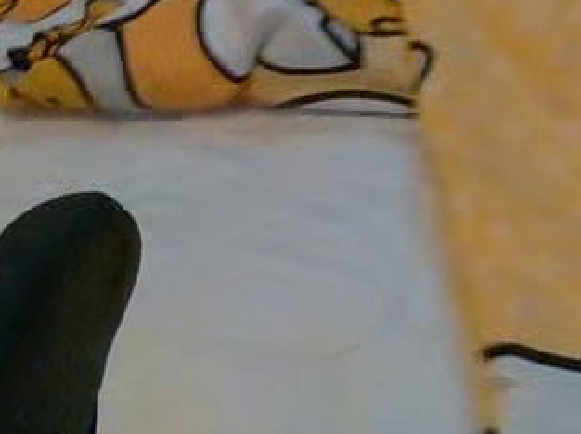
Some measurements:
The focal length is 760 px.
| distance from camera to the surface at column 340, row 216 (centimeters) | 39.0 |
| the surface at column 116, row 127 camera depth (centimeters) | 48.1 |
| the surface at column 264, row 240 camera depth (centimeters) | 38.9 |
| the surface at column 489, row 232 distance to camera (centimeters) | 33.9 |
